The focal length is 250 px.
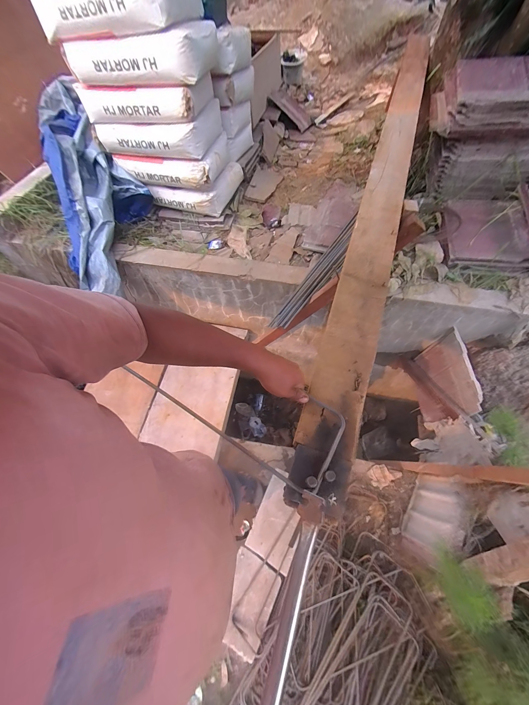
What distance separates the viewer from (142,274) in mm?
1302

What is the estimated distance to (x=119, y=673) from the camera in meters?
0.181

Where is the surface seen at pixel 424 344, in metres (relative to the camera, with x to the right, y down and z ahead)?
(0.828, -0.041, 1.317)

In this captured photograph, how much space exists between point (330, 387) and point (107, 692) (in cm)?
44.5

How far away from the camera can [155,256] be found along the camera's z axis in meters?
1.249

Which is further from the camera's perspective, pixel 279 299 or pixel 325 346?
pixel 279 299

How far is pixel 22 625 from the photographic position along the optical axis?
140mm

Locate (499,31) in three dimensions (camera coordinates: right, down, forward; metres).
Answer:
(0.875, -1.193, 0.948)

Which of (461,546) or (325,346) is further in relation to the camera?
(461,546)

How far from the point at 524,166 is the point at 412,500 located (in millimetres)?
1473

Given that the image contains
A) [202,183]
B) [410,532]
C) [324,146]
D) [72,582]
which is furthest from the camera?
[324,146]

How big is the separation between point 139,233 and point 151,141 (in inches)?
16.86

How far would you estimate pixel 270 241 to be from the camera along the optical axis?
1344 millimetres

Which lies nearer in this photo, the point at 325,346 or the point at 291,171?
the point at 325,346

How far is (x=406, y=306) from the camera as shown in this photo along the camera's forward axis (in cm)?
113.9

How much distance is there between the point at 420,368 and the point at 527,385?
50.3 cm

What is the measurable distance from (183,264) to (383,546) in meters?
1.479

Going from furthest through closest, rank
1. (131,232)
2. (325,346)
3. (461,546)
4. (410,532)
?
(131,232) → (410,532) → (461,546) → (325,346)

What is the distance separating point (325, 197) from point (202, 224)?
70.0 cm

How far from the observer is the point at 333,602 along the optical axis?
3.014 ft

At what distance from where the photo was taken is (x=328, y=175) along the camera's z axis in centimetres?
154.5

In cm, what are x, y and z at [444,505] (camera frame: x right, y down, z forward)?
(64.8, 55.1, 91.6)

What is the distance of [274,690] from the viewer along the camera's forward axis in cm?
28.8
